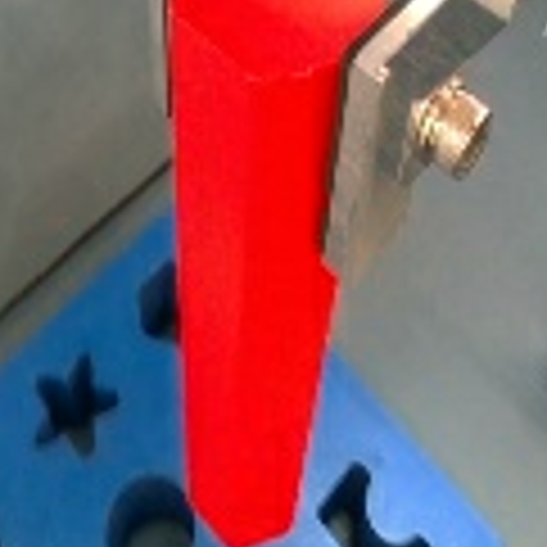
> From where this photo was taken, how far away is point <214, 183>? Measure in cm. Return JSON.
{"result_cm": 13.9}
> How far from the camera would you say point <169, 309> is? Measure in cm. Return JSON.
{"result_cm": 43.1}
> Next: point <458, 11> or point <522, 250>, which is closer to the camera? Return JSON.
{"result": "point <458, 11>"}
> What's the depth to point <228, 237>? Measure in cm. Return JSON.
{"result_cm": 14.2}
> If I'm looking through this camera, how far away is point <210, 187>? Measure in cm. Return JSON.
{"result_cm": 14.1}
> What's the camera depth reading for point <463, 517>? Measure in cm. Return JSON.
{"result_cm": 34.3}
> Distance between point <458, 11> and point <522, 250> please
Measure in cm. Return JSON.
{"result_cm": 38.6}
